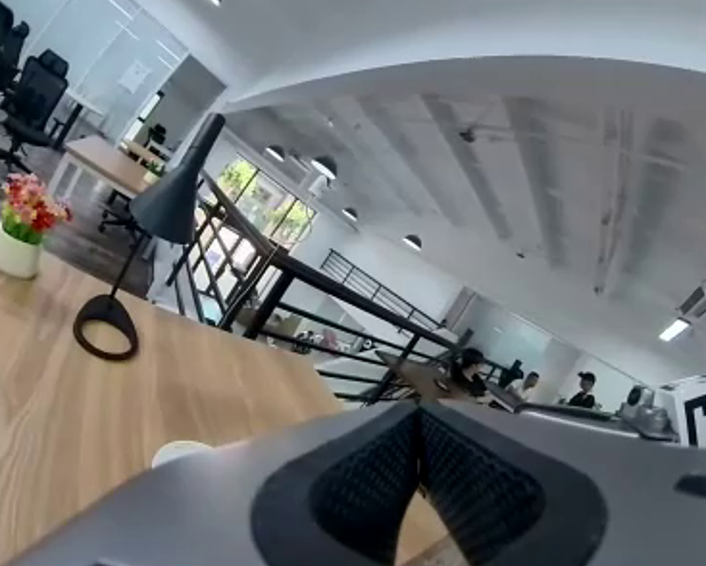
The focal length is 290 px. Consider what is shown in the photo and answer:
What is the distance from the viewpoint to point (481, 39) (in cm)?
95.3

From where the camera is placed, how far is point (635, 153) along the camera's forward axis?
159.0 cm

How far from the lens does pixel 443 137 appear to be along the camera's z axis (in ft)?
11.70

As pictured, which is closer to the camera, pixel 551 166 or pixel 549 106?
pixel 549 106

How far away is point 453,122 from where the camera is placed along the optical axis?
3.24 meters

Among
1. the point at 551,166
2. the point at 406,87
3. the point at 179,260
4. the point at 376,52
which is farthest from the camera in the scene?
the point at 551,166

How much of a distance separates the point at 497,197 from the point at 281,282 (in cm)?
398.9

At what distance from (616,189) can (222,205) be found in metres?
3.73

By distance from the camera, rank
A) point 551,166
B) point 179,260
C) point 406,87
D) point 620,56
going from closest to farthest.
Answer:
point 620,56
point 406,87
point 179,260
point 551,166

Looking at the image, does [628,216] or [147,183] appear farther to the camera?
[628,216]

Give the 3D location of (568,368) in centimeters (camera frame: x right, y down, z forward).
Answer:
(430.7, 188.7, 487.2)

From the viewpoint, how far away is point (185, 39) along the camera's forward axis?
11.350 feet

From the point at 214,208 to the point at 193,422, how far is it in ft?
7.03

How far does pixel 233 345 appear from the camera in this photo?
35.44 inches

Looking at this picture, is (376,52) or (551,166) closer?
(376,52)

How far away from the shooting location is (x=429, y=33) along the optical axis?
1.31 meters

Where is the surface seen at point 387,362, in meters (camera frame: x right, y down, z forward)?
(0.254, 0.617, 2.201)

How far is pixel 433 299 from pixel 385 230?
1.99 m

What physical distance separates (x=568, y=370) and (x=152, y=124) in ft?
29.45

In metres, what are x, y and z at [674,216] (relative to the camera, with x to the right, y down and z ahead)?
(3.220, -0.604, 1.806)

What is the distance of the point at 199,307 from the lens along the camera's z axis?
171.9 centimetres

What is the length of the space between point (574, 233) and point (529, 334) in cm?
285.5

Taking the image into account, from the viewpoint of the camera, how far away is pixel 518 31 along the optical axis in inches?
32.96
